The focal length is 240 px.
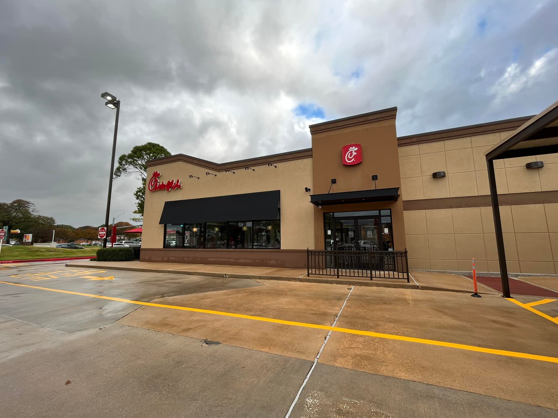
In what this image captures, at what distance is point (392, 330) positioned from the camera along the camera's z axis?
4483 mm

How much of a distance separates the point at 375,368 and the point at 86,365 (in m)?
3.94

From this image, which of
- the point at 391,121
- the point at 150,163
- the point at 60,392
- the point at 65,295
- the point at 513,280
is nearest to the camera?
the point at 60,392

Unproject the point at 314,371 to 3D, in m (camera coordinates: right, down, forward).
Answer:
(0.45, 2.10, 3.11)

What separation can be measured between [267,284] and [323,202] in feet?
16.3

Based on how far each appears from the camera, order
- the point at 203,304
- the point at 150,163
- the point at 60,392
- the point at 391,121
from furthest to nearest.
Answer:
the point at 150,163 → the point at 391,121 → the point at 203,304 → the point at 60,392

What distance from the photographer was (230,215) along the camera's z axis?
14.6 metres

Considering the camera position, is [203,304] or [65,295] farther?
[65,295]

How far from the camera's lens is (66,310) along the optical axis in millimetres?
5956

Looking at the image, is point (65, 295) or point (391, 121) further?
point (391, 121)

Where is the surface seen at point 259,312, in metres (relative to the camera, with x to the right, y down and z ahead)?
(-0.47, 2.43, 5.65)

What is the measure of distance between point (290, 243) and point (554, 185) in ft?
38.9

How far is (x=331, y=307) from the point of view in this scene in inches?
236

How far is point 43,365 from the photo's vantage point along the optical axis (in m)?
3.35

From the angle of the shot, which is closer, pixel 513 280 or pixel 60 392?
pixel 60 392

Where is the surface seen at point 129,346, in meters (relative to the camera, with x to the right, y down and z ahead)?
(-2.43, 2.24, 3.90)

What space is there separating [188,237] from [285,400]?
15.2 metres

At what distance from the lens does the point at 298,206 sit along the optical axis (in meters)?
13.3

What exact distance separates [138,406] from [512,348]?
521 centimetres

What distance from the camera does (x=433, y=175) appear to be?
11.9 meters

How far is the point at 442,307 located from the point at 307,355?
4.34 metres

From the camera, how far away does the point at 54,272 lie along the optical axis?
45.6 feet

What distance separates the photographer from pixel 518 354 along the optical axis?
3538 millimetres
